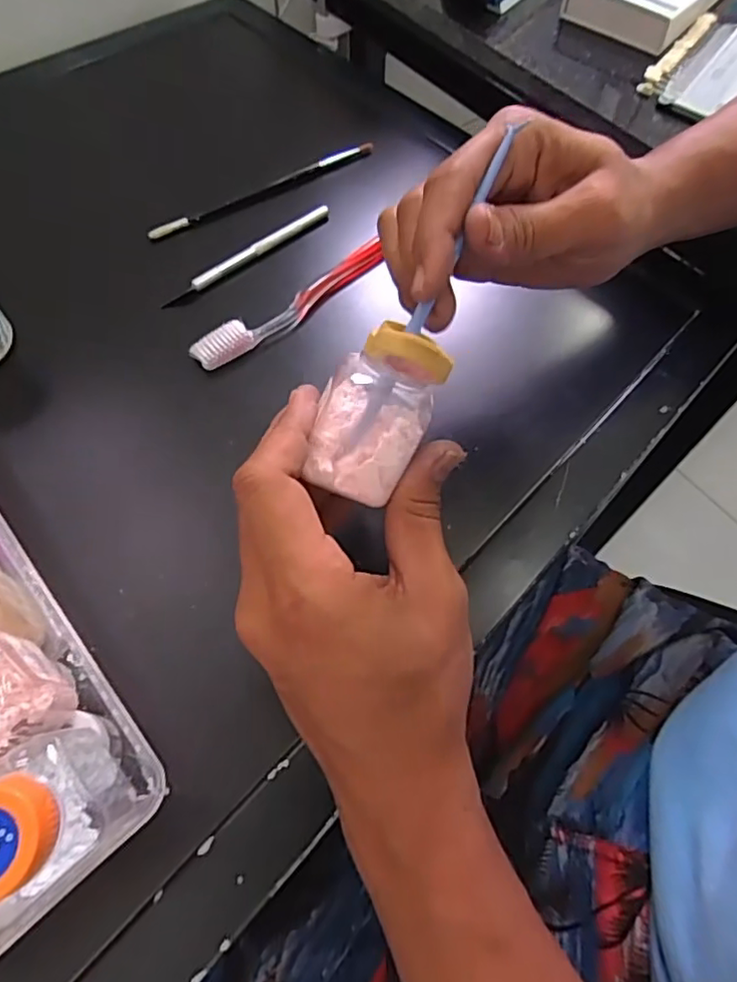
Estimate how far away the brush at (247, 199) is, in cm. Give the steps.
Opposite edges: (147, 239), (373, 147)
Physical size parallel to the image plane ≈ 18.7 cm
Apparent size = √((373 − 147)² + (239 − 147)²) = 244 px
Focal length ≈ 610 px
Depth = focal length × physical size ÷ apparent size = 610 × 18.7 ÷ 244 = 46.8 cm
